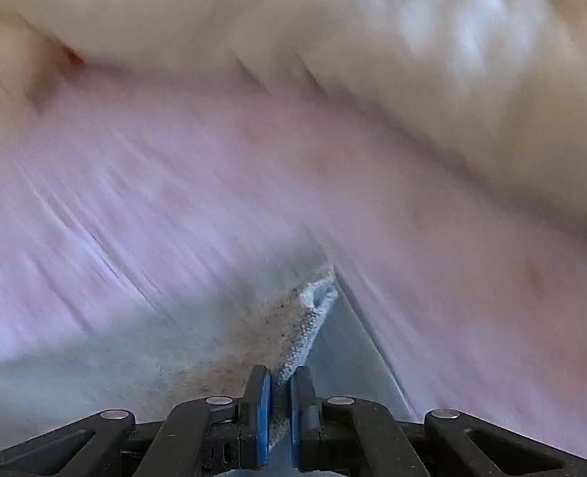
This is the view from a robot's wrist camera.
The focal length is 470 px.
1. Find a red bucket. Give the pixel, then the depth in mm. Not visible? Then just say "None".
None
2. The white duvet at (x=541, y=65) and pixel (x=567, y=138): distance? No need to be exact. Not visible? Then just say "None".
48 millimetres
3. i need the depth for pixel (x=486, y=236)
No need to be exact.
233 millimetres
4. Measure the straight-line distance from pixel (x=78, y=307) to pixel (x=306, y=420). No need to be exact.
223 millimetres
